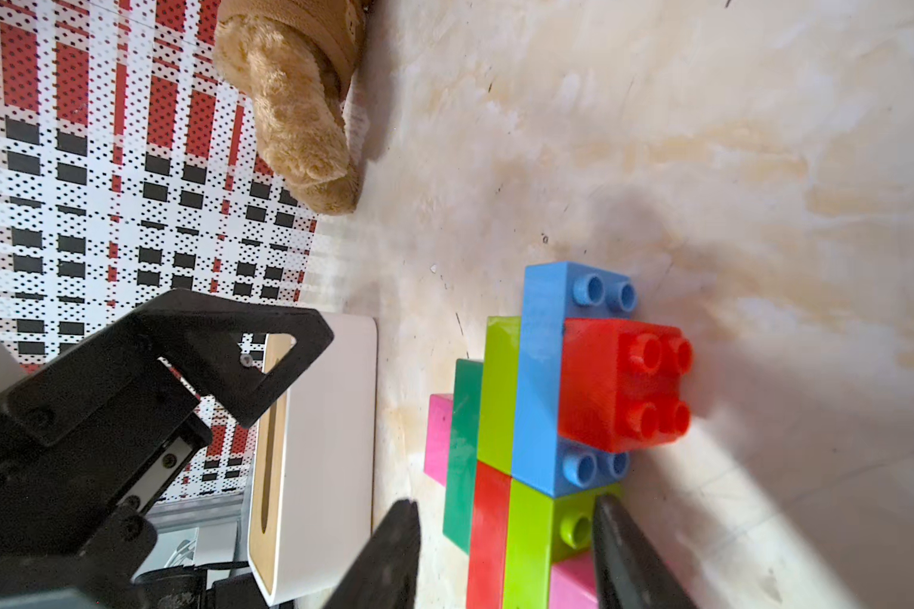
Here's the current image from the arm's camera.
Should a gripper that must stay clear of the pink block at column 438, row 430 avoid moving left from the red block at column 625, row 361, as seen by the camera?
yes

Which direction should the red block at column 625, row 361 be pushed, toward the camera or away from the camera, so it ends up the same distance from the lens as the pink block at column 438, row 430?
away from the camera

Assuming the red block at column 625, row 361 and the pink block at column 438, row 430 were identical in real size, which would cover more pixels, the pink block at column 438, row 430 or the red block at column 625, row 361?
the red block

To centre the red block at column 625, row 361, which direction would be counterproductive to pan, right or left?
left

